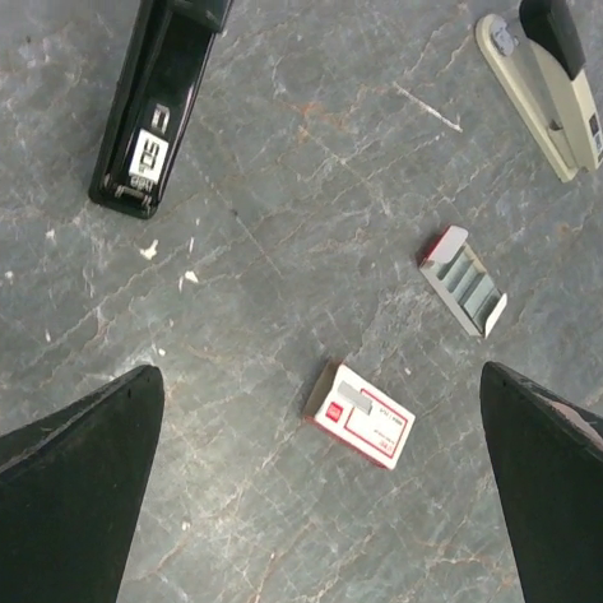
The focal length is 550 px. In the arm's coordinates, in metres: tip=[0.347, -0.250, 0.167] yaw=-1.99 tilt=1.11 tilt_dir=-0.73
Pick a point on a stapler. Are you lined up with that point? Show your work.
Stapler: at (537, 66)
Spot straight below the gripper: (160, 379)
Gap right in the image: about 0.292 m
Gap up in the image: about 0.255 m
Image right, in the arm's axes = (cos(yaw), sin(yaw)) = (cos(-1.99), sin(-1.99)) = (-0.407, -0.913)
Image up, in the arm's axes = (-sin(yaw), cos(yaw)) = (0.913, -0.407)
Move = gap right * image right + gap up * image up = 0.292 * (-0.407, -0.913) + 0.255 * (0.913, -0.407) = (0.114, -0.370) m
New position = tip + move = (0.347, -0.250) + (0.114, -0.370) = (0.461, -0.620) m
Distance to move = sqrt(0.114^2 + (-0.370)^2) = 0.387 m
Lined up (within 0.02 m)? 0.387 >= 0.02, so no
